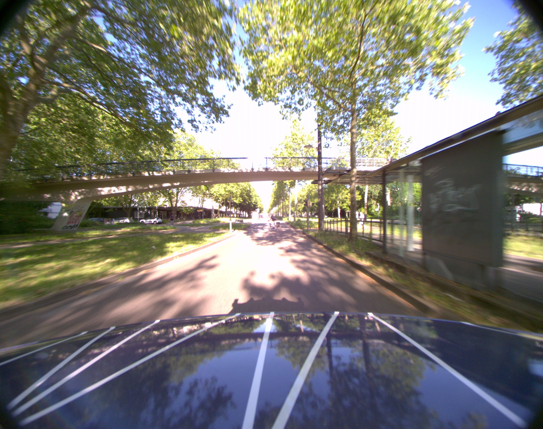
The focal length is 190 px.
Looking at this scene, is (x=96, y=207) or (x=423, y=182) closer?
(x=423, y=182)

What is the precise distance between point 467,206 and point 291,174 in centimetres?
1580

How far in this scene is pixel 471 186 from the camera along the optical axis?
2826 mm

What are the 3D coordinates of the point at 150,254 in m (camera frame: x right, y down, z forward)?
(-5.01, 1.56, 7.83)

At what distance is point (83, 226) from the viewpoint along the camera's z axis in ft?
69.8

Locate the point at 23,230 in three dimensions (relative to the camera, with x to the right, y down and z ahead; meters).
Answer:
(-18.81, 1.04, 14.38)

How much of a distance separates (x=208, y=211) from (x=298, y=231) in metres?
59.2

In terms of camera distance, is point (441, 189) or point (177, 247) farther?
point (177, 247)

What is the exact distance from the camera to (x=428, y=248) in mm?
3632

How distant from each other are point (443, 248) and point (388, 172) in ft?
7.30

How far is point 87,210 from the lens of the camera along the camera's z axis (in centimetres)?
1842

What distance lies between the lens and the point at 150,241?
11.1m

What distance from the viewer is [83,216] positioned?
60.0 feet

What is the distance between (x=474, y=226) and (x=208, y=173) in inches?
654

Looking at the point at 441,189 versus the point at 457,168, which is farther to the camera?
the point at 441,189

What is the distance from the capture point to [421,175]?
12.3 feet

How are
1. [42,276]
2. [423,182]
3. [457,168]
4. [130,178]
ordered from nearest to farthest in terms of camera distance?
[457,168] < [423,182] < [42,276] < [130,178]

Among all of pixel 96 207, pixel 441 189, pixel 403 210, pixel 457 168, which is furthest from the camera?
pixel 96 207

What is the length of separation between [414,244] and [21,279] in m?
10.2

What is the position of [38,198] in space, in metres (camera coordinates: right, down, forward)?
(-20.38, -1.59, 16.63)

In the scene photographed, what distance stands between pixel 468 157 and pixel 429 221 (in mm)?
1232

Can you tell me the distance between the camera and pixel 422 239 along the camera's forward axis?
12.3 ft

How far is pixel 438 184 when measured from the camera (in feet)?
11.1
